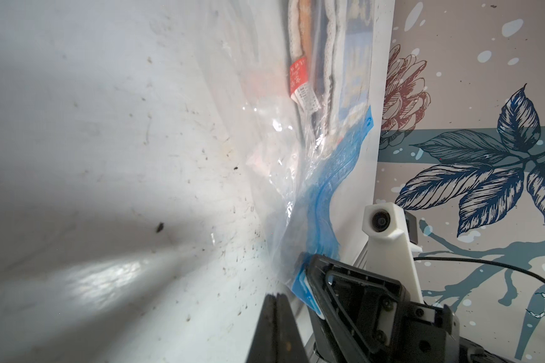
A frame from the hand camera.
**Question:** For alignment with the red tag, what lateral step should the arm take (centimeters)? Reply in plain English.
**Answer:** Should be 1.9 cm right.

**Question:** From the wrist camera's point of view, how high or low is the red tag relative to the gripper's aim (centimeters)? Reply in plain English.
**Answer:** 8.3 cm up relative to the gripper axis.

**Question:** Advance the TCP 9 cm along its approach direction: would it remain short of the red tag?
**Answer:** Yes

